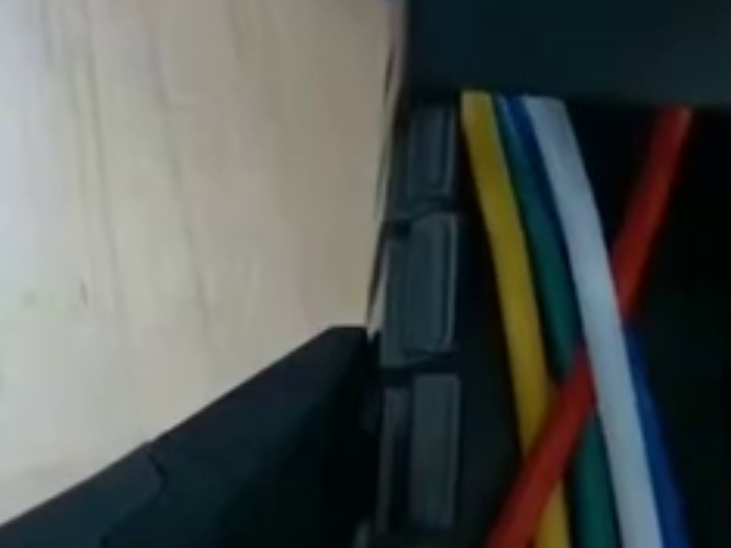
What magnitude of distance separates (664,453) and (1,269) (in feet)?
0.274

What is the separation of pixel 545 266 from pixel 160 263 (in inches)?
1.99

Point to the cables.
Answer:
(598, 518)

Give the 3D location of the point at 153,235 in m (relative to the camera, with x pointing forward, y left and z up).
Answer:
(0.135, 0.027, 0.005)

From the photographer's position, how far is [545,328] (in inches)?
4.56

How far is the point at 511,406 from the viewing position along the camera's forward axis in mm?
117

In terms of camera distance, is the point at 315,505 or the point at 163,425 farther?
the point at 163,425

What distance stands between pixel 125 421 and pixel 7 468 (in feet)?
0.045

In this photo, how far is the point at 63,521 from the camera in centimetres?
6.7

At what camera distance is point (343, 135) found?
0.466 ft

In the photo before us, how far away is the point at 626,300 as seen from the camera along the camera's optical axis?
11.0cm

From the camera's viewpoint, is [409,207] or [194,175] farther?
[194,175]

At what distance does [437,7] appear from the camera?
0.094 meters

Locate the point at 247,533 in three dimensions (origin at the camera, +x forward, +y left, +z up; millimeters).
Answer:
(71, 8, -18)

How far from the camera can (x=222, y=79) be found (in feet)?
0.470

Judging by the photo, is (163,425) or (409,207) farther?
(163,425)

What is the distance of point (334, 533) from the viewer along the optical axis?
9.4 centimetres

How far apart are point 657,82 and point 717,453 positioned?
0.048m
